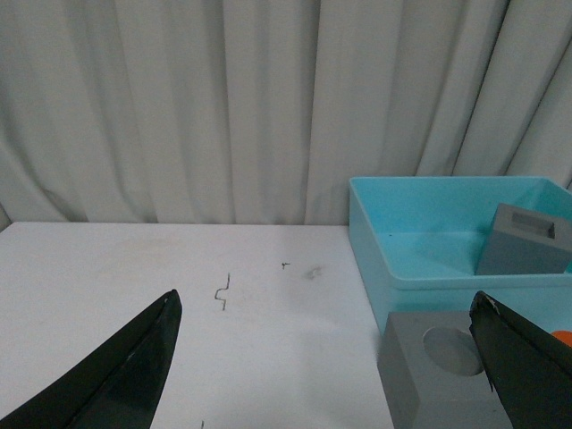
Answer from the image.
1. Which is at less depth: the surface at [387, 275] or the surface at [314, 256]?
The surface at [387, 275]
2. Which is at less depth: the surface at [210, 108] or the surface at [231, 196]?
The surface at [210, 108]
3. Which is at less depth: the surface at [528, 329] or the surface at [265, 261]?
The surface at [528, 329]
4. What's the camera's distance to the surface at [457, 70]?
45.6 cm
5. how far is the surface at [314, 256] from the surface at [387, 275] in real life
18.7 cm
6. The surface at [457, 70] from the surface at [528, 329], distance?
46.3 cm
